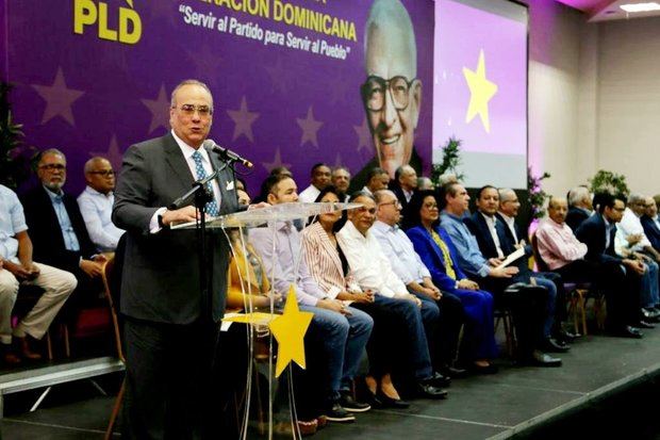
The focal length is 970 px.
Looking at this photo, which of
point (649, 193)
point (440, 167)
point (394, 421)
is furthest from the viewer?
point (649, 193)

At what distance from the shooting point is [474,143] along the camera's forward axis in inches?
448

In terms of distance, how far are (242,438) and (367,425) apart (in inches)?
70.0

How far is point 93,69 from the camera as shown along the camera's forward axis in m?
6.46

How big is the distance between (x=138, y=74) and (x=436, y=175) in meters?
4.32

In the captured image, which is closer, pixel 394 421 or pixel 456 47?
pixel 394 421

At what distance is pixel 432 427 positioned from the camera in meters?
4.96

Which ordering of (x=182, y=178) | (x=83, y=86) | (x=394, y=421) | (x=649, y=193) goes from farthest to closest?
(x=649, y=193) → (x=83, y=86) → (x=394, y=421) → (x=182, y=178)

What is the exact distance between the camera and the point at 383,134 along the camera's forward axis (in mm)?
9633

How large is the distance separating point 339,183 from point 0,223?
10.9 feet

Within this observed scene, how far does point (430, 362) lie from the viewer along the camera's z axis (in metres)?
5.75

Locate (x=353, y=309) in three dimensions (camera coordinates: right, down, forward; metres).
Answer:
(0.13, 0.48, 5.24)

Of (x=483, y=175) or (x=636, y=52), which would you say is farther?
(x=636, y=52)

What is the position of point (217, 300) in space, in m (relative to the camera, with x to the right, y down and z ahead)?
(-0.37, 0.27, 3.21)

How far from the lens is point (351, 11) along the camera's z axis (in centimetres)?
912

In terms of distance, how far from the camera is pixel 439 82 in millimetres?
10680

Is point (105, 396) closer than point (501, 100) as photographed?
Yes

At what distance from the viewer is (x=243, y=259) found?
3.31m

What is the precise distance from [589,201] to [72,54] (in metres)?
5.94

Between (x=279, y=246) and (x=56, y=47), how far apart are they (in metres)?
3.18

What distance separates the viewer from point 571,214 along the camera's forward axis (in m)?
9.83

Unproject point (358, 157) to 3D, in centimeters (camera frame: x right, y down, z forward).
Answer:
(27, -60, 926)

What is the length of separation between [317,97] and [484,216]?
213cm
